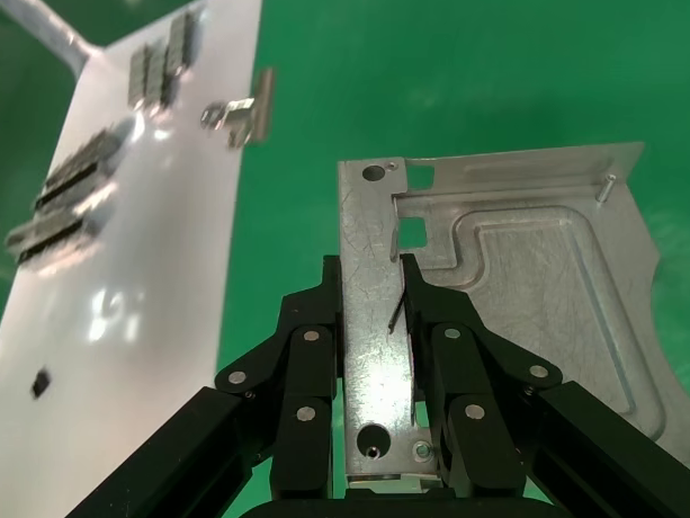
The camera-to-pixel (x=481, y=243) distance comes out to eight inches.
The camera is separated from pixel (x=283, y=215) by thirteen inches.
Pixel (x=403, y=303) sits six inches from the camera.
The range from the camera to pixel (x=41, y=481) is eighteen inches.
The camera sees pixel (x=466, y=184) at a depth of eight inches.
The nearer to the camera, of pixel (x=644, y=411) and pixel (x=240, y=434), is pixel (x=240, y=434).
